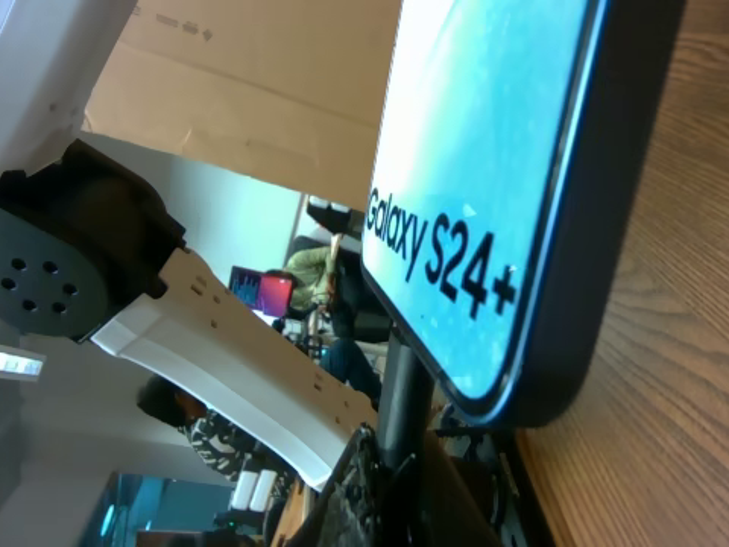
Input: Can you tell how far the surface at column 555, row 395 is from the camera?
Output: The camera is 4.2cm from the surface at column 555, row 395.
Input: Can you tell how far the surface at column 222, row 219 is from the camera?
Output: The camera is 352.6cm from the surface at column 222, row 219.
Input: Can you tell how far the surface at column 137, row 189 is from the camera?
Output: The camera is 30.6cm from the surface at column 137, row 189.
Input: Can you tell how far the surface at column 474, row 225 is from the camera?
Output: The camera is 5.3cm from the surface at column 474, row 225.
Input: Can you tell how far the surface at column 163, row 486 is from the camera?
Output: The camera is 461.9cm from the surface at column 163, row 486.
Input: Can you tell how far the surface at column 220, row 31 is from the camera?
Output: The camera is 75.8cm from the surface at column 220, row 31.
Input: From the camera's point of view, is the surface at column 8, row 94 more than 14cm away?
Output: yes
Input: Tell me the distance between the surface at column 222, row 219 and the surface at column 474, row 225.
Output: It comes to 363.0cm.
